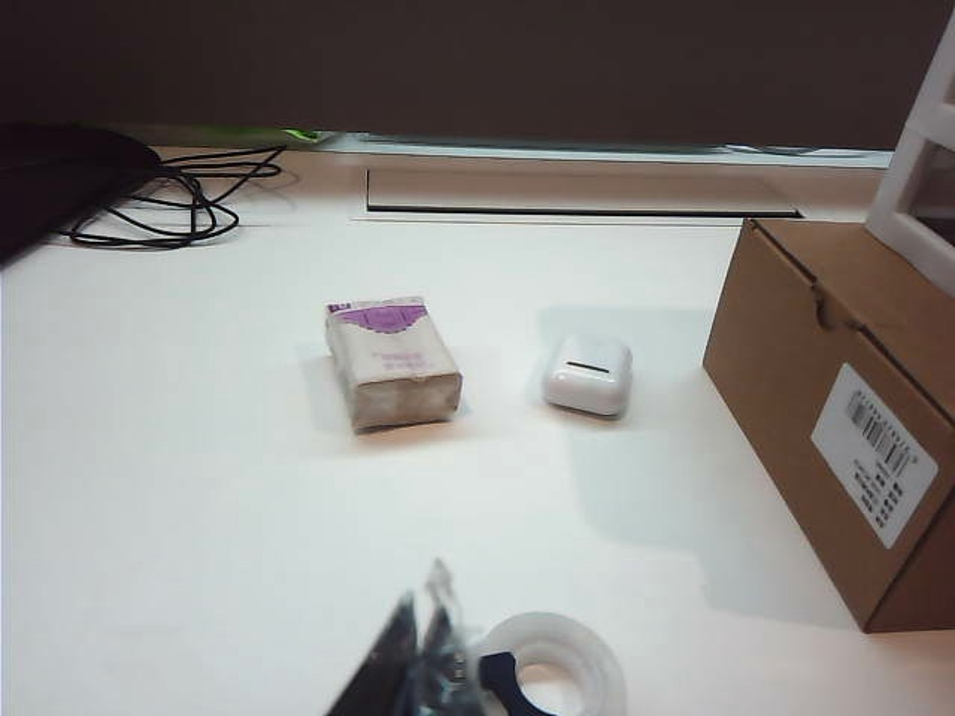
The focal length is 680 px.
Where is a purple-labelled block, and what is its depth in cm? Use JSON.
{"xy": [390, 361], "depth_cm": 31.7}
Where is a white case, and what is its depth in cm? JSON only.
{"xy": [590, 373], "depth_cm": 33.3}
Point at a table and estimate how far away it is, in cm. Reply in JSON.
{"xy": [179, 492], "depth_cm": 28.3}
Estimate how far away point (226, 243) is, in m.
0.47
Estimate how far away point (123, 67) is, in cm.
55.3
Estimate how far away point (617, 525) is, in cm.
28.4
